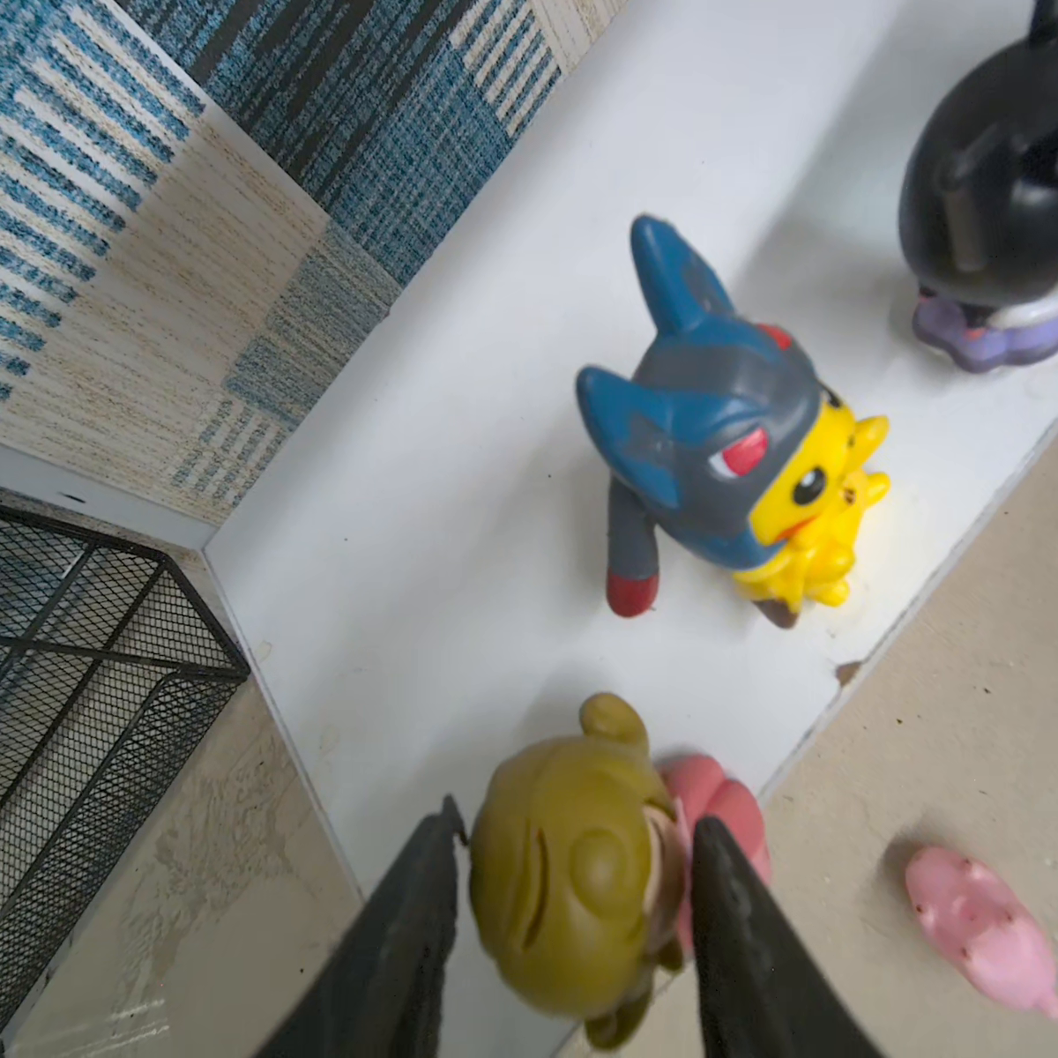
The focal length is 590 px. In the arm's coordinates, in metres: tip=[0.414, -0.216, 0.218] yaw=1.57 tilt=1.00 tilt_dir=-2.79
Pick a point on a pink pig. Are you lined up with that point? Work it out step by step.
Pink pig: pixel (981, 931)
Spot straight below the gripper: (569, 853)
Gap right in the picture ≈ 0.061 m
Gap up in the picture ≈ -0.028 m
Picture right, in the arm's axes = (cos(yaw), sin(yaw)) = (cos(1.57), sin(1.57)) = (0.001, 1.000)
Picture up, in the arm's axes = (-sin(yaw), cos(yaw)) = (-1.000, 0.001)
Move = gap right · picture right + gap up · picture up = 0.061 · (0.001, 1.000) + (-0.028) · (-1.000, 0.001) = (0.028, 0.061) m
New position = tip + move = (0.414, -0.216) + (0.028, 0.061) = (0.442, -0.155) m
Distance to move = √(0.028² + 0.061²) = 0.067 m
Lined up (within 0.02 m)? 0.067 ≥ 0.02, so no
